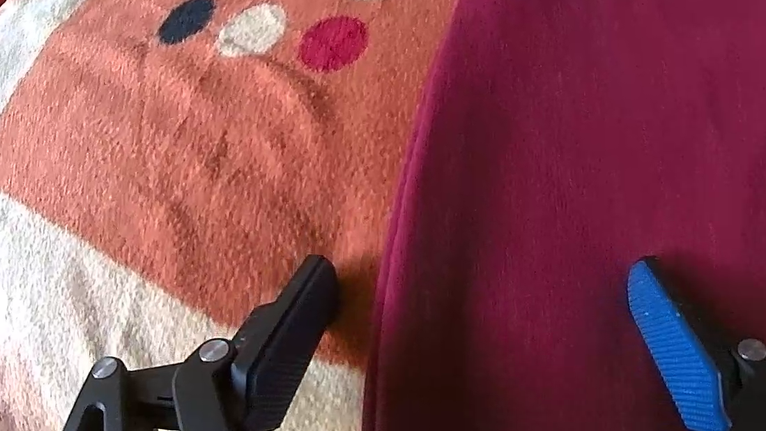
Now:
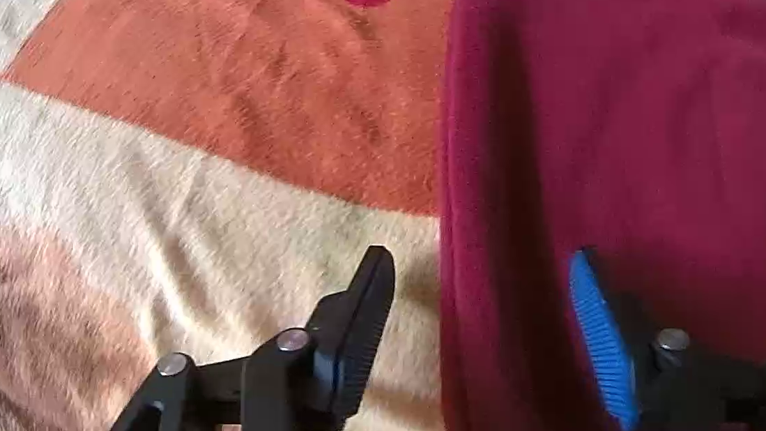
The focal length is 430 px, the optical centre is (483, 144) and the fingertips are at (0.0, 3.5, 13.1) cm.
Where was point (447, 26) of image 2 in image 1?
[428, 92]
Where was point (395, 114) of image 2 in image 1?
[351, 233]
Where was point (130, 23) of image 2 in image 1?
[80, 107]
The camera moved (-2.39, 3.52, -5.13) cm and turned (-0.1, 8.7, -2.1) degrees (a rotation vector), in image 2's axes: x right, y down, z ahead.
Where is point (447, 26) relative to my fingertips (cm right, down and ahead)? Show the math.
Same point in image 1: (428, 92)
Lens distortion: small
With the camera's turn undone = (428, 92) rotated by (0.1, -8.7, 2.1) degrees = (362, 86)
Disparity in x = 362 - 447 = -85 px
Pixels from centre = 362 - 483 = -121 px
Depth = (focal length * move right - pixels from centre * move ahead) / disparity = (430 * (-2.39) - (-121) * (-5.13)) / (-85) = (-1027.7 - 620.73) / (-85) = -1648.43 / (-85) = 19.4 cm
Right of the camera ≈ -1.7 cm
Down from the camera ≈ -5.5 cm
Offset = (right, down, depth) - fingertips = (-1.7, -5.5, 19.4) - (0.0, 3.5, 13.1) = (-1.7, -9.0, 6.3) cm
Would closing now pinch that exact spot? no
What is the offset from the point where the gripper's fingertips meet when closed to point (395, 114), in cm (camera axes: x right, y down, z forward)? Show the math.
Same point in image 1: (351, 233)
Lens distortion: small
With the camera's turn undone = (351, 233) rotated by (0.1, -8.7, 2.1) degrees = (272, 231)
Disparity in x = 272 - 395 = -123 px
Pixels from centre = 272 - 483 = -211 px
Depth = (focal length * move right - pixels from centre * move ahead) / disparity = (430 * (-2.39) - (-211) * (-5.13)) / (-123) = (-1027.7 - 1082.43) / (-123) = -2110.13 / (-123) = 17.2 cm
Right of the camera = (x - centre x) * depth / focal length = (395 - 483) * 17.2 / 430 = -3.5 cm
Down from the camera = (y - centre y) * depth / focal length = (114 - 144) * 17.2 / 430 = -1.2 cm
Offset = (right, down, depth) - fingertips = (-3.5, -1.2, 17.2) - (0.0, 3.5, 13.1) = (-3.5, -4.7, 4.1) cm
Would closing now pinch that exact spot? no
